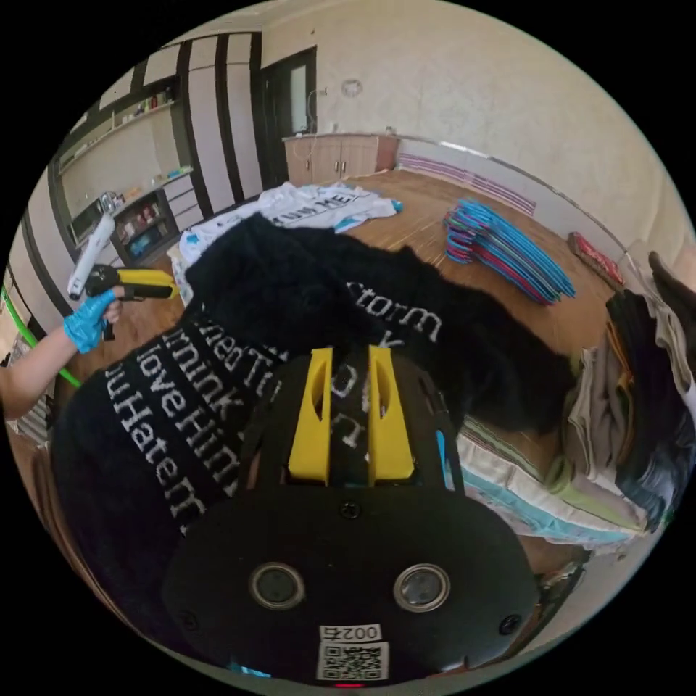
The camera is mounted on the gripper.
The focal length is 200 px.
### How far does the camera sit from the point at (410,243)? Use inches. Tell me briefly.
From the lens, the point at (410,243) is about 21.8in away.

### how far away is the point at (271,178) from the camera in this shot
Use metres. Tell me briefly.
From the lens, the point at (271,178) is about 2.634m away.

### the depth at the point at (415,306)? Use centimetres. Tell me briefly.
The point at (415,306) lies at roughly 33.3cm from the camera.

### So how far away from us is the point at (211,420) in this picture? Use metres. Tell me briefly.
Seen from the camera, the point at (211,420) lies at a depth of 0.233m.

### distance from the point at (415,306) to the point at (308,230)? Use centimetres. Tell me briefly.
The segment joining the point at (415,306) and the point at (308,230) has a length of 40.1cm.

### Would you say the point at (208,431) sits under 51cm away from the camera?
Yes.

